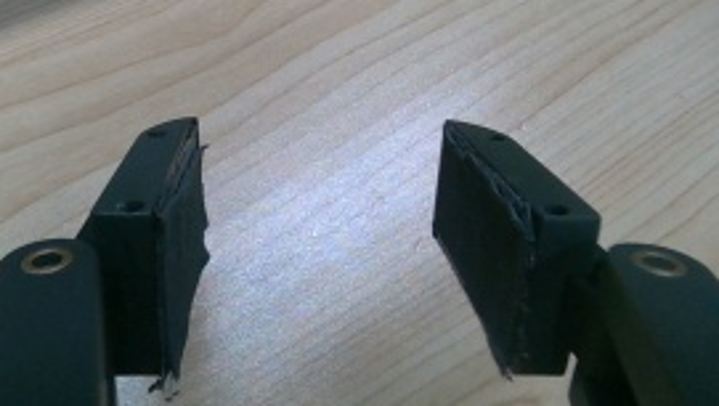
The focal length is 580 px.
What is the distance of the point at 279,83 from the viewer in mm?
157

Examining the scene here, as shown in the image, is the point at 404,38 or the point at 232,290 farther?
the point at 404,38

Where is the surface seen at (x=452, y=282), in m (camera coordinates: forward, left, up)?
(0.141, -0.021, -0.019)

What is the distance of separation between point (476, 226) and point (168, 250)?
0.050m

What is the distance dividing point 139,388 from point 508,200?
0.267 ft

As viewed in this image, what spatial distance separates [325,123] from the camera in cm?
15.4

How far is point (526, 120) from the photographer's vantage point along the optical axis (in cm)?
17.0

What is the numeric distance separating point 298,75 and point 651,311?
114 millimetres

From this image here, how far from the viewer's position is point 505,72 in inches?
6.94

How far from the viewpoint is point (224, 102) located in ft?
0.494

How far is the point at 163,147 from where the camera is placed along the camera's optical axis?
3.44 inches

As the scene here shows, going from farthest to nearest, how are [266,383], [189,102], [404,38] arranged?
[404,38] → [189,102] → [266,383]

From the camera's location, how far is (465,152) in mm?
101

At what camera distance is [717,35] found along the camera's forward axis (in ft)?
0.669

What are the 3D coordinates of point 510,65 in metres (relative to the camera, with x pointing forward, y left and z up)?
(0.178, -0.045, 0.042)

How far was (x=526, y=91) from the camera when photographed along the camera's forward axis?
175 mm

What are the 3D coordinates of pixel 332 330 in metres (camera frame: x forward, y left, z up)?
(0.130, 0.006, -0.028)

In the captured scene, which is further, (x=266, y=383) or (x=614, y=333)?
(x=266, y=383)

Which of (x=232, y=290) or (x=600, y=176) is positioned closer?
(x=232, y=290)

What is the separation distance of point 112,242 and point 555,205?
6.0cm

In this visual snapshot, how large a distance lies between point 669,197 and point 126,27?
0.157 m

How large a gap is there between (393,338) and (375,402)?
1.5 cm

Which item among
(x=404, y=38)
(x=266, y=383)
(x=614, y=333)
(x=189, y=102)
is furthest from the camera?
(x=404, y=38)
